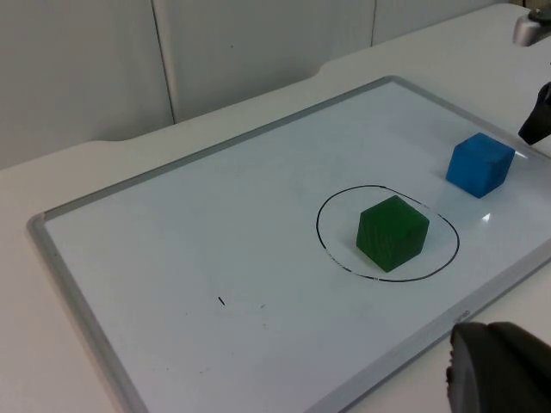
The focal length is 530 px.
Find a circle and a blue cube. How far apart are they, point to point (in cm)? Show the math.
Circle: pixel (337, 219), depth: about 58.9 cm
Blue cube: pixel (480, 159), depth: about 58.5 cm
Offset in the image plane: about 17.0 cm
Depth offset = 58.9 - 58.5 = 0.4 cm
Total distance = sqrt(offset in the image plane^2 + depth offset^2) = sqrt(17.0^2 + 0.4^2) = 17.0 cm
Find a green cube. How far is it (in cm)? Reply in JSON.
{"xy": [393, 230], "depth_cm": 50.2}
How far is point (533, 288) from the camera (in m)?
0.52
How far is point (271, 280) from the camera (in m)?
0.52
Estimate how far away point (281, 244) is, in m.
0.56
